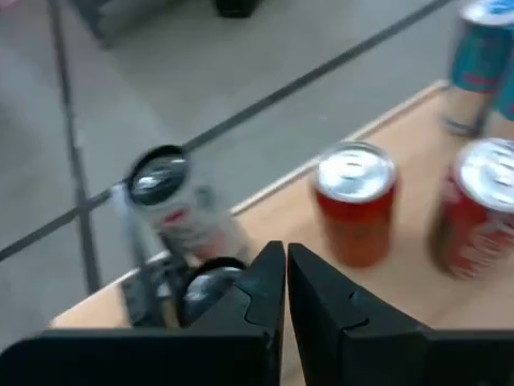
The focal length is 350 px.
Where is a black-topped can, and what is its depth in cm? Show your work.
Pixel: (170, 192)
Edge pixels: (161, 232), (215, 193)
Apparent size = √((215 − 161)² + (232 − 193)²) = 67 px
Actual size ≈ 5.2 cm
Depth = focal length × actual size / apparent size = 350 × 5.2 / 67 = 27.2 cm
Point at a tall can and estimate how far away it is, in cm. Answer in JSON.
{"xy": [501, 189], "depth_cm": 21.2}
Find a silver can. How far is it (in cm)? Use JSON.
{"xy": [492, 17], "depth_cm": 27.5}
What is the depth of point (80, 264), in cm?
159.1
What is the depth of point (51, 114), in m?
2.338
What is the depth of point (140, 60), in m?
2.359
